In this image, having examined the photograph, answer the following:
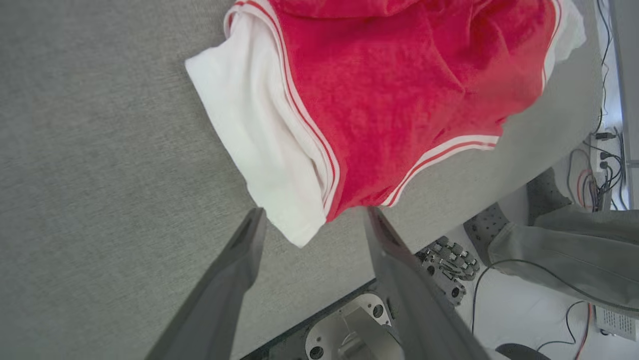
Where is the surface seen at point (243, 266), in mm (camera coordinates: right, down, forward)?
(-22, 28, 74)

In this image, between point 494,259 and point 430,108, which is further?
point 494,259

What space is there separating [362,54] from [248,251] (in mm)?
156

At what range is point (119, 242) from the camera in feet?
0.498

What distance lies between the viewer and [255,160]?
166mm

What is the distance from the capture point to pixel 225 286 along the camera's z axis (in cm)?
6.5

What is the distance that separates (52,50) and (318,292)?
249 millimetres

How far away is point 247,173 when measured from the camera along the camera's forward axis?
167mm

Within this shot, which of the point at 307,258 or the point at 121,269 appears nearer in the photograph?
the point at 121,269

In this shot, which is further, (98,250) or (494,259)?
(494,259)

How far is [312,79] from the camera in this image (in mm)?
170

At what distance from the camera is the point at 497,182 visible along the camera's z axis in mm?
301

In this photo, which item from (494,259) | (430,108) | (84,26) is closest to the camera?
(84,26)

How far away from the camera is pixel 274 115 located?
0.165 meters

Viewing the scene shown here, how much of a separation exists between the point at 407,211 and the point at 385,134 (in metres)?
0.097

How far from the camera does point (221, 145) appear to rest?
16.8cm

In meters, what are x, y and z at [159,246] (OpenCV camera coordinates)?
(-0.105, 0.049, 0.161)

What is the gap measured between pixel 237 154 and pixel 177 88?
5.7cm

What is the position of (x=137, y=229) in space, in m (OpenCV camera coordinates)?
(-0.116, 0.036, 0.155)

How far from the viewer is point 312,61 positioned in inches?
6.67

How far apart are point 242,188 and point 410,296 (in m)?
0.139

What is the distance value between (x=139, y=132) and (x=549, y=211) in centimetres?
113.5

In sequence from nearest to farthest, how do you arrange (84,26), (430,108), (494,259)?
(84,26)
(430,108)
(494,259)
